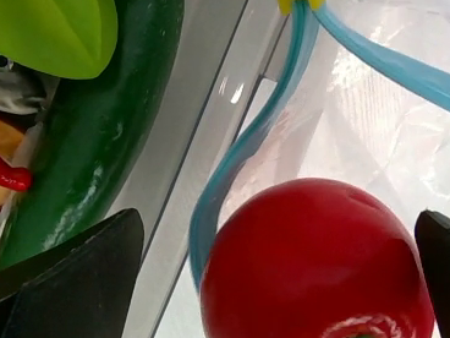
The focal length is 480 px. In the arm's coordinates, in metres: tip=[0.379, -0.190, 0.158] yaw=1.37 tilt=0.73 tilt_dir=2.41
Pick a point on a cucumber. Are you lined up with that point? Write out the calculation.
Cucumber: pixel (98, 121)
Going straight down, the gripper lands at: (283, 221)
Offset right in the image ≈ -0.048 m
Offset up in the image ≈ 0.019 m
Image right, in the arm's axes = (cos(yaw), sin(yaw)) = (cos(1.37), sin(1.37)) = (0.199, 0.980)
Image up, in the arm's axes = (-sin(yaw), cos(yaw)) = (-0.980, 0.199)
Move = offset right × image right + offset up × image up = -0.048 × (0.199, 0.980) + 0.019 × (-0.980, 0.199) = (-0.028, -0.043) m
Target = tip + move = (0.379, -0.190) + (-0.028, -0.043) = (0.351, -0.233) m
Distance to move = √((-0.028)² + (-0.043)²) = 0.051 m
Lined up (within 0.02 m)? 0.051 ≥ 0.02, so no
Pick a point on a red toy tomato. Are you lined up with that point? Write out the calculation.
Red toy tomato: pixel (318, 317)
Going straight down, the gripper lands at: (283, 221)
Offset right in the image ≈ -0.004 m
Offset up in the image ≈ -0.014 m
Image right, in the arm's axes = (cos(yaw), sin(yaw)) = (cos(1.37), sin(1.37)) = (0.199, 0.980)
Image up, in the arm's axes = (-sin(yaw), cos(yaw)) = (-0.980, 0.199)
Move = offset right × image right + offset up × image up = -0.004 × (0.199, 0.980) + (-0.014) × (-0.980, 0.199) = (0.013, -0.007) m
Target = tip + move = (0.379, -0.190) + (0.013, -0.007) = (0.392, -0.197) m
Distance to move = √(0.013² + (-0.007)²) = 0.015 m
Lined up (within 0.02 m)? 0.015 < 0.02, so yes
